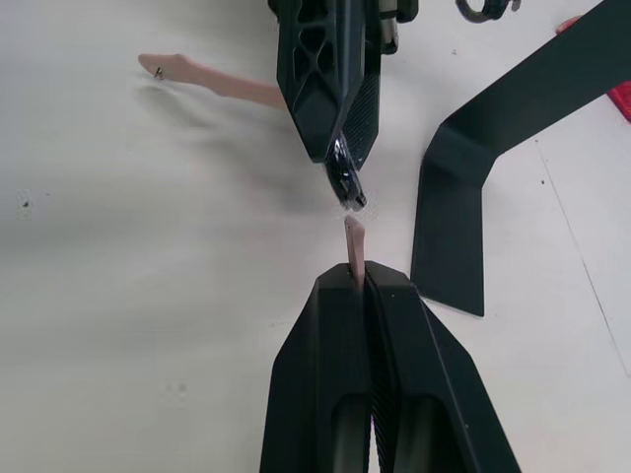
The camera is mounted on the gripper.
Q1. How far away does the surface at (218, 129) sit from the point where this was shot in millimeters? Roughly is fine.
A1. 187

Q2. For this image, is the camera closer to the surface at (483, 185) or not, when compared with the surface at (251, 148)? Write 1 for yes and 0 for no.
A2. 0

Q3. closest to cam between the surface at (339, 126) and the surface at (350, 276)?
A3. surface at (350, 276)

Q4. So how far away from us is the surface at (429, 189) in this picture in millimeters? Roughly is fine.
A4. 240

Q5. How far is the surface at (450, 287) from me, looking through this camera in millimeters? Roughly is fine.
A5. 217

